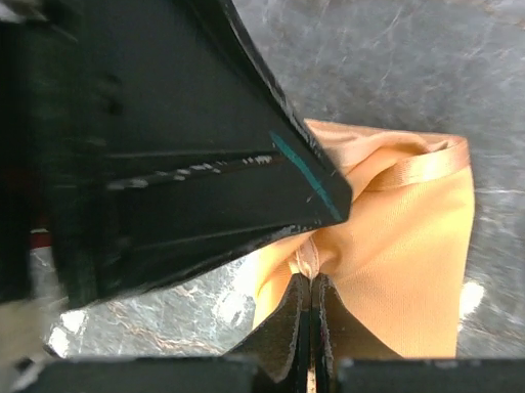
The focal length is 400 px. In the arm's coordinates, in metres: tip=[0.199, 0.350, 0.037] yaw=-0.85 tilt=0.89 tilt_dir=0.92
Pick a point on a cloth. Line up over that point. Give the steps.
Cloth: at (394, 261)
Going straight down, the gripper lands at: (329, 276)
Error right in the image: about 0.029 m
Error up in the image: about 0.009 m
Image right, in the arm's axes = (cos(yaw), sin(yaw)) = (cos(-0.85), sin(-0.85)) = (0.660, -0.751)
Image up, in the arm's axes = (-sin(yaw), cos(yaw)) = (0.751, 0.660)
Move = error right * image right + error up * image up = 0.029 * (0.660, -0.751) + 0.009 * (0.751, 0.660) = (0.026, -0.016) m
Target = tip + move = (0.199, 0.350) + (0.026, -0.016) = (0.225, 0.334) m
Length of the move = sqrt(0.026^2 + (-0.016)^2) = 0.031 m
Lined up before the move (within 0.02 m)? 0.031 >= 0.02, so no
